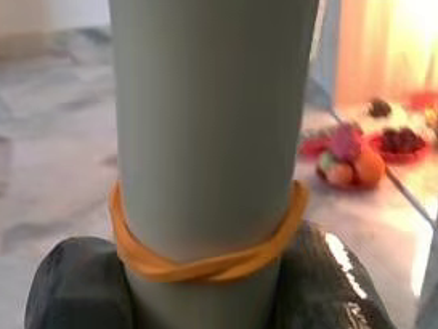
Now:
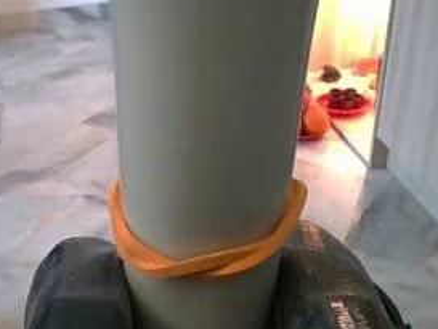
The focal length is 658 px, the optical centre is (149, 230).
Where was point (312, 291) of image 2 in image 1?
on the gripper
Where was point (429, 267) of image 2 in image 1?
out of view
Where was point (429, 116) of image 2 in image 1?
out of view
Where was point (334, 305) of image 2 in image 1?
on the gripper
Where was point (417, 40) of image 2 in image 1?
out of view
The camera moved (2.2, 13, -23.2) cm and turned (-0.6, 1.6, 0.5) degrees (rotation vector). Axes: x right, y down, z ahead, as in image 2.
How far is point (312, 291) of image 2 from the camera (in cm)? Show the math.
In image 1: it moves with the camera, so can't triangulate
Estimated depth ≈ 8.1 cm
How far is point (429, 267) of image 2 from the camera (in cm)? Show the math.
In image 1: out of view, so can't triangulate
Estimated depth ≈ 132.1 cm
